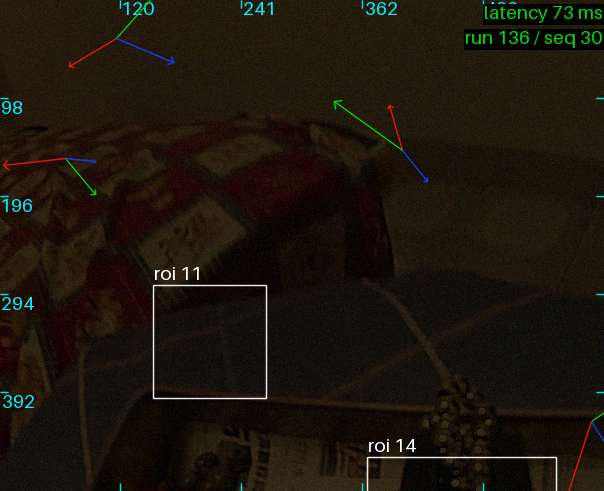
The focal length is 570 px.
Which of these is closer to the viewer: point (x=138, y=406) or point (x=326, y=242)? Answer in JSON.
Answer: {"result": "point (x=138, y=406)"}
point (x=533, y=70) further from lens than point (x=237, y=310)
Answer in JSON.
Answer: {"result": true}
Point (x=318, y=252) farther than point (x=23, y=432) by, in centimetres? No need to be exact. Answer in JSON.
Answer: {"result_cm": 19}
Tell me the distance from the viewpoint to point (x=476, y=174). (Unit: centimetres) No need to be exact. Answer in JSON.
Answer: {"result_cm": 144}
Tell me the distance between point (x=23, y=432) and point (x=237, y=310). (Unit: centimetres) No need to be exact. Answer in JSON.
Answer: {"result_cm": 15}
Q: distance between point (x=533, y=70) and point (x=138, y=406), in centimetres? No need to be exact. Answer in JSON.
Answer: {"result_cm": 120}
